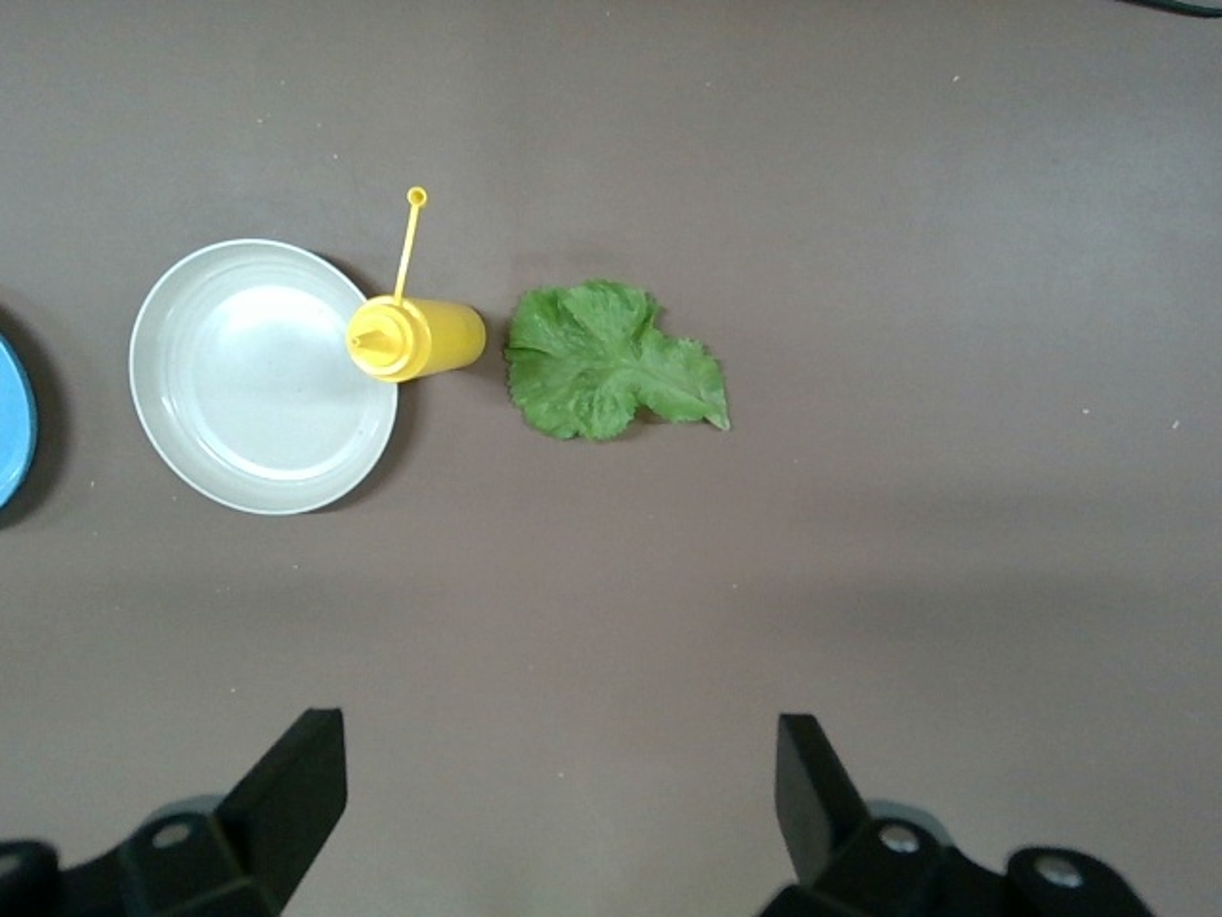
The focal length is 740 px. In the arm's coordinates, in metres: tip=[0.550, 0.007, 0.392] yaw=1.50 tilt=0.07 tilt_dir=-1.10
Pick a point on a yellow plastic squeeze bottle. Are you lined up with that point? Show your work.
Yellow plastic squeeze bottle: at (401, 339)
Going straight down, the gripper lands at: (626, 463)
Error right in the image ≈ -0.112 m
Error up in the image ≈ 0.090 m
Image right, in the arm's axes = (cos(yaw), sin(yaw)) = (cos(1.50), sin(1.50)) = (0.071, 0.997)
Image up, in the arm's axes = (-sin(yaw), cos(yaw)) = (-0.997, 0.071)
Move = error right × image right + error up × image up = -0.112 × (0.071, 0.997) + 0.090 × (-0.997, 0.071) = (-0.098, -0.105) m
Goal = tip + move = (0.550, 0.007) + (-0.098, -0.105) = (0.452, -0.098) m
Length of the move = √((-0.098)² + (-0.105)²) = 0.144 m
Lined up (within 0.02 m)? 0.144 ≥ 0.02, so no
